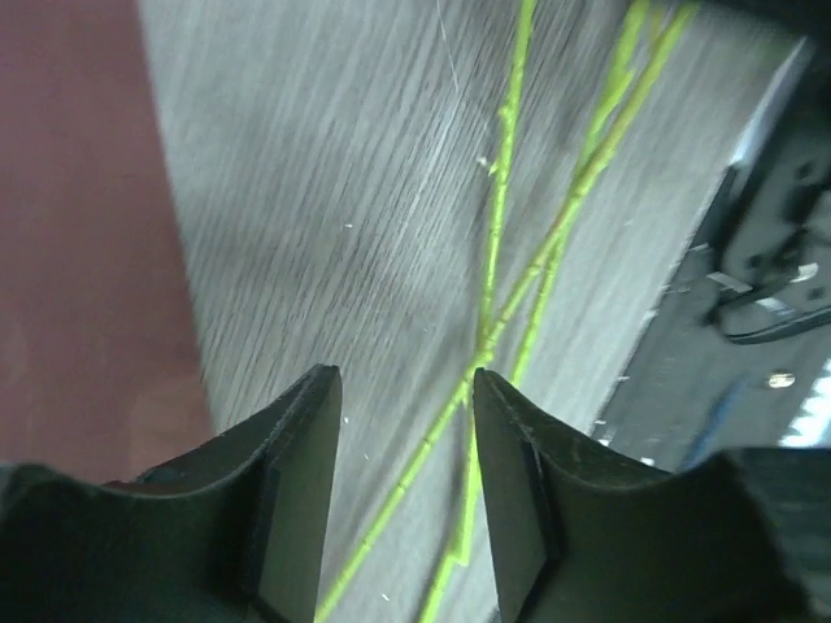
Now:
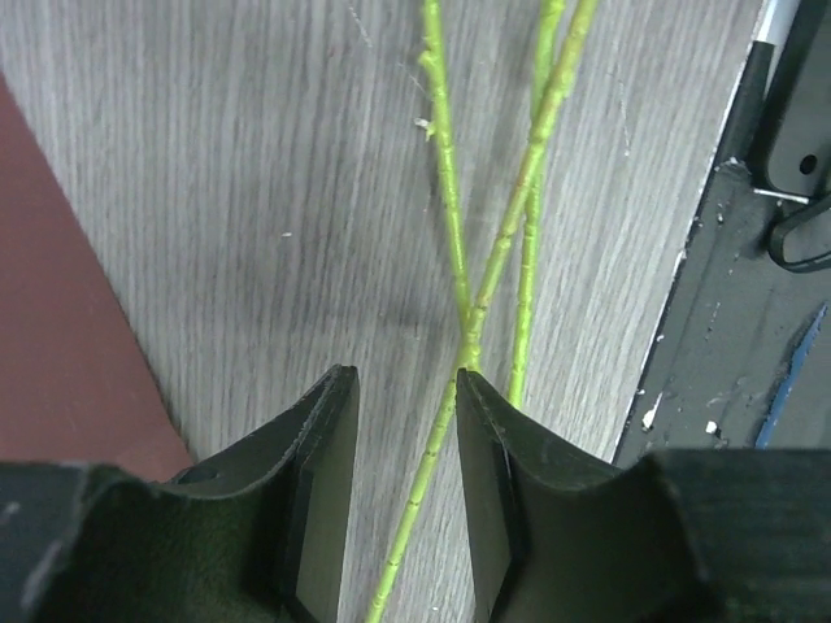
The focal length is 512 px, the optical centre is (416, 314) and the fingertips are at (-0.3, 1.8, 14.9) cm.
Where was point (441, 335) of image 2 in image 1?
[454, 341]
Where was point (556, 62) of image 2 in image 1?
[602, 140]
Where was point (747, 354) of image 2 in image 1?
[684, 405]
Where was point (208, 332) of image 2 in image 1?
[254, 297]
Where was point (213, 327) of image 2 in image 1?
[261, 293]
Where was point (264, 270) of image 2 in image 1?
[320, 252]
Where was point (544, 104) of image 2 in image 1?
[587, 169]
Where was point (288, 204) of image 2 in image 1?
[357, 200]
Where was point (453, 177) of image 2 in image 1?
[502, 209]
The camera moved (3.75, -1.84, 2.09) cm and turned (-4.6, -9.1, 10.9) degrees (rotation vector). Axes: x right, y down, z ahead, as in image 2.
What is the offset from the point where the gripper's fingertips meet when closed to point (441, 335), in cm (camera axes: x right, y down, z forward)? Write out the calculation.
Same point in image 1: (454, 341)
Lens distortion: small
Corrected for the turn = (454, 341) rotated by (4.6, 9.1, -10.9) degrees = (538, 284)
Disparity in x = 538 − 441 = 97 px
Pixels from centre = 538 − 416 = 122 px
Depth = (focal length × move right − pixels from centre × move ahead) ÷ disparity = (512 × 3.75 − 122 × 2.09) ÷ 97 = (1920 − 254.98) ÷ 97 = 1665.02 ÷ 97 = 17.2 cm
Right of the camera = (x − centre x) × depth ÷ focal length = (441 − 416) × 17.2 ÷ 512 = 0.8 cm
Down from the camera = (y − centre y) × depth ÷ focal length = (335 − 314) × 17.2 ÷ 512 = 0.7 cm
Offset = (right, down, depth) − fingertips = (0.8, 0.7, 17.2) − (-0.3, 1.8, 14.9) = (1.1, -1.1, 2.3) cm
Is that point where the fingertips would close? no
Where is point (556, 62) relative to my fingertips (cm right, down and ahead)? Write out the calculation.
Same point in image 1: (602, 140)
Lens distortion: small
Corrected for the turn = (602, 140) rotated by (4.6, 9.1, -10.9) degrees = (663, 34)
Disparity in x = 663 − 556 = 107 px
Pixels from centre = 663 − 416 = 247 px
Depth = (focal length × move right − pixels from centre × move ahead) ÷ disparity = (512 × 3.75 − 247 × 2.09) ÷ 107 = (1920 − 516.23) ÷ 107 = 1403.77 ÷ 107 = 13.1 cm
Right of the camera = (x − centre x) × depth ÷ focal length = (556 − 416) × 13.1 ÷ 512 = 3.6 cm
Down from the camera = (y − centre y) × depth ÷ focal length = (62 − 314) × 13.1 ÷ 512 = -6.4 cm
Offset = (right, down, depth) − fingertips = (3.6, -6.4, 13.1) − (-0.3, 1.8, 14.9) = (3.9, -8.2, -1.8) cm
Is that point where the fingertips would close? no
